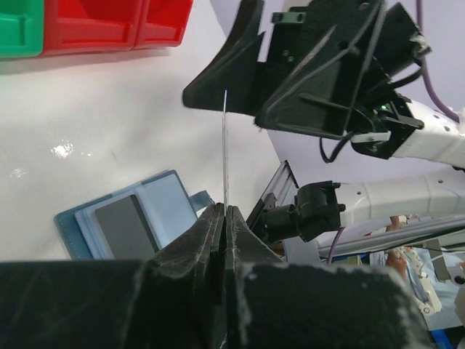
To come in line with the gripper, should the red bin located at (80, 25) be moved right or left in this photo?

Right.

which way should the gripper go, right or left, to give the green bin located at (22, 16) more room?

Right.

